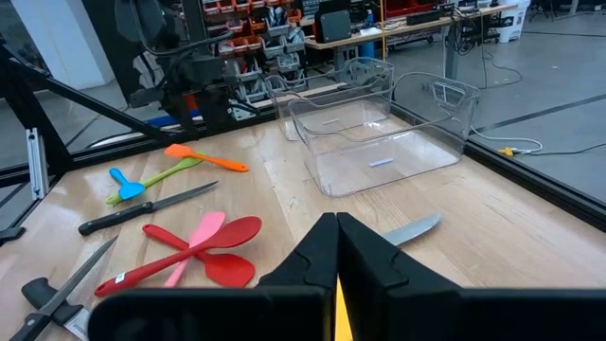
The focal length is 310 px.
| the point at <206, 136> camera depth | 28.7 inches. |
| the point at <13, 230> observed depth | 19.1 inches. |
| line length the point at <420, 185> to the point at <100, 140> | 31.4 inches. |
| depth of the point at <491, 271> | 11.5 inches. |
